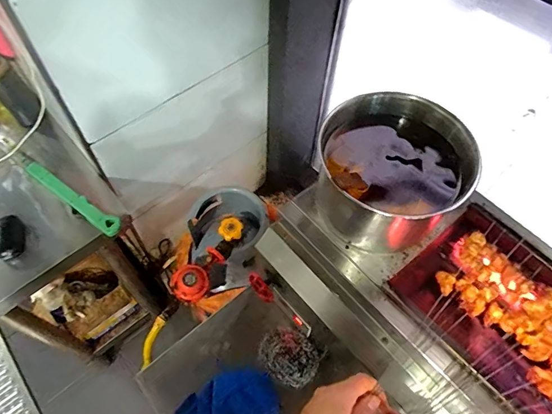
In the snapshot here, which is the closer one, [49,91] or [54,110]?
[49,91]

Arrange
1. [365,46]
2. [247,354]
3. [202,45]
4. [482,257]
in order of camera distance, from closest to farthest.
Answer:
[482,257]
[247,354]
[202,45]
[365,46]

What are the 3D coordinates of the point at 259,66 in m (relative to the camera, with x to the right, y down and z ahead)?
(-0.041, -0.340, 0.975)

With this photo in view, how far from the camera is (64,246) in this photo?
75.9cm

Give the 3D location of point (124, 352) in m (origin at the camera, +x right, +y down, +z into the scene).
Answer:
(-0.535, 0.511, 1.389)

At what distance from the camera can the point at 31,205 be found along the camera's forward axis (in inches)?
31.92

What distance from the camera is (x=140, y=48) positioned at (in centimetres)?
70.3

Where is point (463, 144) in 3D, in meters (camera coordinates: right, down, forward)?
(0.227, -0.076, 0.505)

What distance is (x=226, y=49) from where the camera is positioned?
86.9cm

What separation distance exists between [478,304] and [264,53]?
2.319 feet

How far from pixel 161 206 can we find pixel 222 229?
0.234m

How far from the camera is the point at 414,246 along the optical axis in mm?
577

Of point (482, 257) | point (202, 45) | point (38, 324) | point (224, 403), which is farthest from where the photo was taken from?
point (38, 324)

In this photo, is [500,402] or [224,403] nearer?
[500,402]

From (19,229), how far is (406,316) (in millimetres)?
726

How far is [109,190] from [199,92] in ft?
1.011

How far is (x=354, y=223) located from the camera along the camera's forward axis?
58.2cm

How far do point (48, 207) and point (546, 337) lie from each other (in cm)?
87.1

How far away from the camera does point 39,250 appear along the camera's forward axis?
0.750m

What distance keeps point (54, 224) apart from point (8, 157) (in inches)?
7.84

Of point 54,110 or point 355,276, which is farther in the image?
point 54,110

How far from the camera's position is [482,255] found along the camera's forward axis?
1.837 feet

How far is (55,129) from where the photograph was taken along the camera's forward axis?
849 mm
